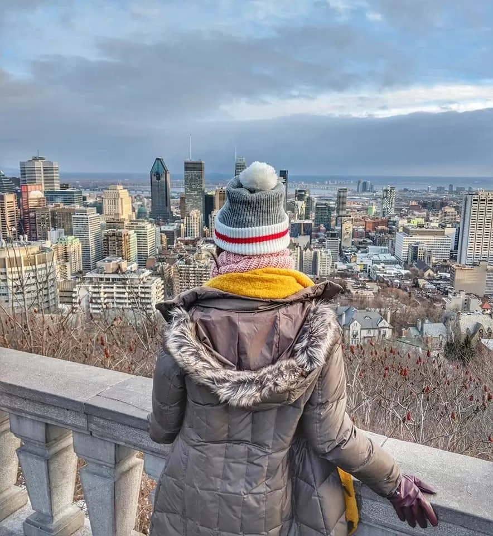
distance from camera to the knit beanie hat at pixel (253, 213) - 231.1 cm.
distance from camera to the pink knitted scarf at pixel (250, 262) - 231.2 cm.
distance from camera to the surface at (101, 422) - 265.3 cm.
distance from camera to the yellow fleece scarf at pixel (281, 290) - 223.5 cm.
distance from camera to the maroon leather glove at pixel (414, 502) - 219.7 cm.
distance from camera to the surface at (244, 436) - 223.3 cm.
